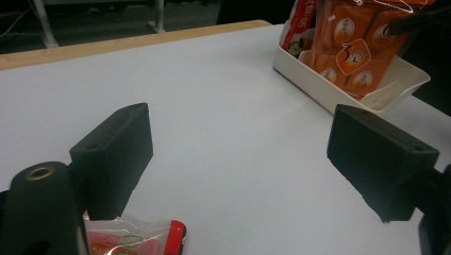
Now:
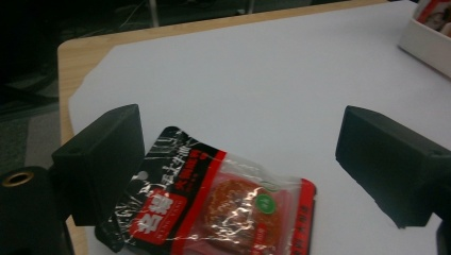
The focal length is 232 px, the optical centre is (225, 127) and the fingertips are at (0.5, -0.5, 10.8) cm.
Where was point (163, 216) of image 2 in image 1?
out of view
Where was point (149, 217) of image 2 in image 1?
out of view
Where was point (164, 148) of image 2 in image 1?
out of view
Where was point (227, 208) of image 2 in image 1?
out of view
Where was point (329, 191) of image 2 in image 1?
[200, 229]
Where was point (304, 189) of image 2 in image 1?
[172, 233]
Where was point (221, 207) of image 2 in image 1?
out of view
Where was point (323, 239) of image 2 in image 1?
out of view
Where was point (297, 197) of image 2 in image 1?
[164, 243]
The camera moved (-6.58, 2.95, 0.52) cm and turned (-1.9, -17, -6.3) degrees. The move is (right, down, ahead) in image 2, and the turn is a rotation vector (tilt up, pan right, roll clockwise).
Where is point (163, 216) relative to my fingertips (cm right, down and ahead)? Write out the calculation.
In image 1: out of view, so can't triangulate
Depth by eye ≈ 17.6 cm
Right of the camera = (x − centre x) × depth / focal length = (163 − 225) × 17.6 / 232 = -4.7 cm
Down from the camera = (y − centre y) × depth / focal length = (216 − 127) × 17.6 / 232 = 6.8 cm
Offset = (right, down, depth) − fingertips = (-4.7, 6.8, 17.6) − (0.5, -0.5, 10.8) = (-5.2, 7.3, 6.8) cm
Between the fingers? no
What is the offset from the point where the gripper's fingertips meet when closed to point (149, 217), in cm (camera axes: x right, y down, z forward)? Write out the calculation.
In image 1: out of view, so can't triangulate
Depth by eye ≈ 17.6 cm
Right of the camera = (x − centre x) × depth / focal length = (149 − 225) × 17.6 / 232 = -5.8 cm
Down from the camera = (y − centre y) × depth / focal length = (217 − 127) × 17.6 / 232 = 6.8 cm
Offset = (right, down, depth) − fingertips = (-5.8, 6.8, 17.6) − (0.5, -0.5, 10.8) = (-6.3, 7.3, 6.8) cm
Between the fingers? no
